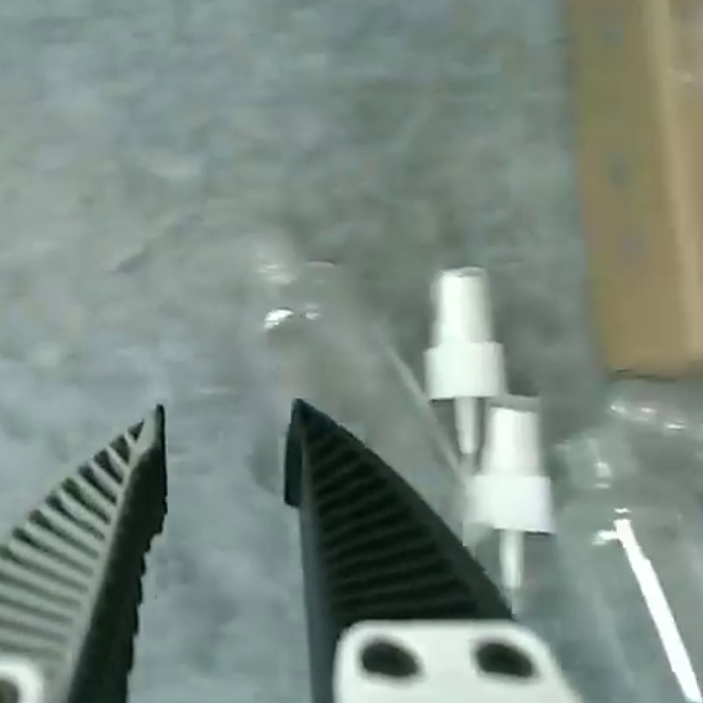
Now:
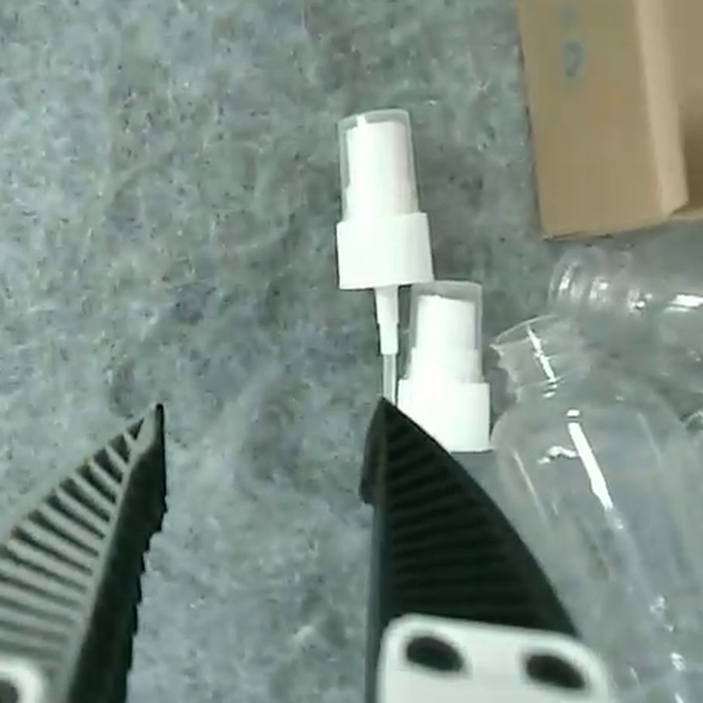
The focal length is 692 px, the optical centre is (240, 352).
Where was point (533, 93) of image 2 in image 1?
[593, 262]
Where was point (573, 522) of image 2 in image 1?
[622, 600]
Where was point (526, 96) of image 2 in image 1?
[588, 264]
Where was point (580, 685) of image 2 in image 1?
on the gripper
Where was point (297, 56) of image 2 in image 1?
[415, 223]
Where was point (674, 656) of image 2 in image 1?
out of view
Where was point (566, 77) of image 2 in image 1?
[618, 254]
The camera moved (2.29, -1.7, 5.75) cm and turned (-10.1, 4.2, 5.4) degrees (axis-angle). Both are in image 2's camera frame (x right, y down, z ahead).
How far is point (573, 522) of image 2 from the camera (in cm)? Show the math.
Match in image 1: (622, 600)
Lens distortion: small
Corrected for the turn = (622, 600) rotated by (10.1, -4.2, -5.4) degrees = (559, 432)
Disparity in y = 432 − 522 = -90 px
Pixels from centre = 432 − 352 = 80 px
Depth = (focal length × move down − pixels from centre × move ahead) / disparity = (692 × (-1.7) − 80 × 5.75) / (-90) = (-1176.4 − 460) / (-90) = -1636.4 / (-90) = 18.2 cm
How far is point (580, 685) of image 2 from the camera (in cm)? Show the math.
Match in image 1: it moves with the camera, so can't triangulate
Depth by eye ≈ 7.4 cm
